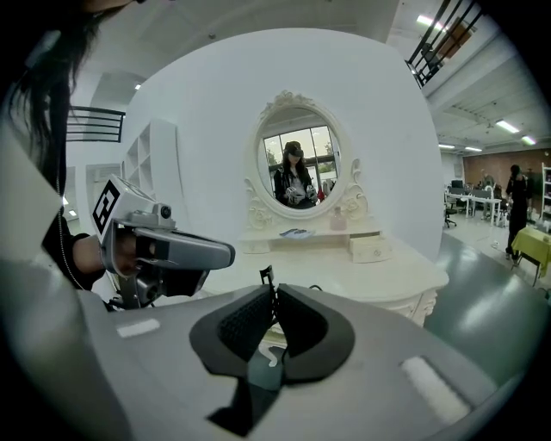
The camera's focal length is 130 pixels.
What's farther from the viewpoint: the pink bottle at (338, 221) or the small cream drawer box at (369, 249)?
That's the pink bottle.
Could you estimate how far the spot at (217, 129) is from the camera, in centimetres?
About 74.3 cm from the camera.
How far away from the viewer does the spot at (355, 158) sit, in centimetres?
I'd say 53.7 cm.
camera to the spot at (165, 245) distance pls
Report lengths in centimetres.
It's about 9.8 cm away.
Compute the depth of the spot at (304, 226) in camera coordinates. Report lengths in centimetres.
The depth is 68.5 cm.
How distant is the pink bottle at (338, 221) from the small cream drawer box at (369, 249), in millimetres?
Straight line: 189 mm.
